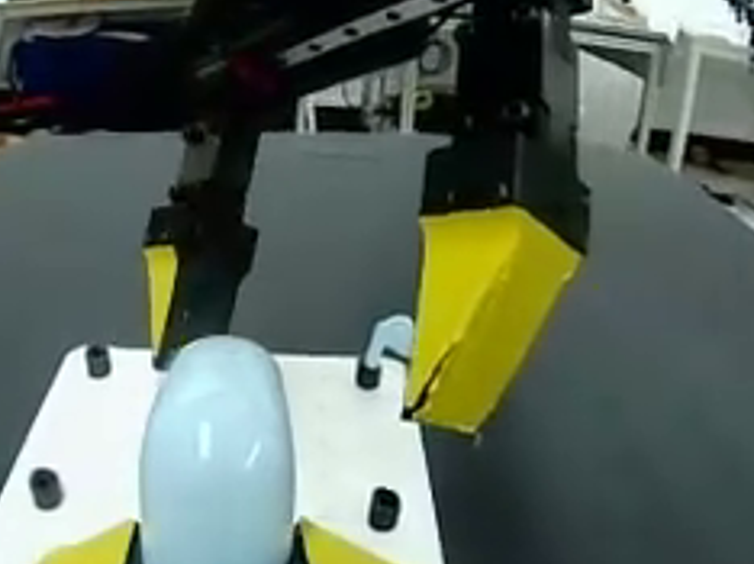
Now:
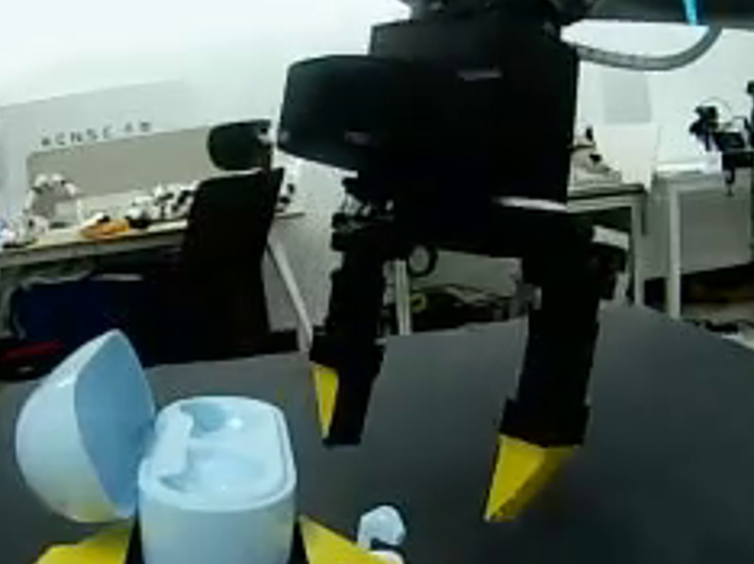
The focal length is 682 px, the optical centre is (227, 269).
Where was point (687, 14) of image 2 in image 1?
moved
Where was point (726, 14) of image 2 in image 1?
moved
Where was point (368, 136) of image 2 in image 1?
moved
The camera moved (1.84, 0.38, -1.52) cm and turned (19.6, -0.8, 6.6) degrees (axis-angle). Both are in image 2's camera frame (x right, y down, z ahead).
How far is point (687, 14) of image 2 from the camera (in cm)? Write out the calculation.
Same point in image 1: it moved, so can't triangulate
Estimated depth: about 25.0 cm
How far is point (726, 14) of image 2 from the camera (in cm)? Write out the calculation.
Same point in image 1: it moved, so can't triangulate
Estimated depth: about 23.5 cm
